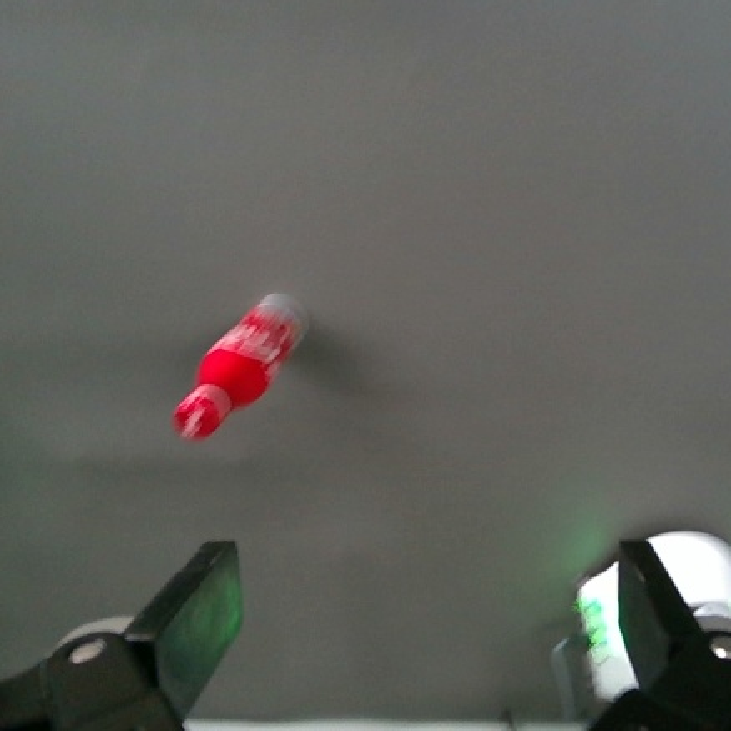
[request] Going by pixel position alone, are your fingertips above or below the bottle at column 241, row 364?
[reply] Below
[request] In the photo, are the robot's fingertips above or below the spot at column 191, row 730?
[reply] Above
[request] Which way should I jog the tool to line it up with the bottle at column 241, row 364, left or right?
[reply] Left
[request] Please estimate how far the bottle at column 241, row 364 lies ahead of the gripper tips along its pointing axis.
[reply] ~13.4 inches
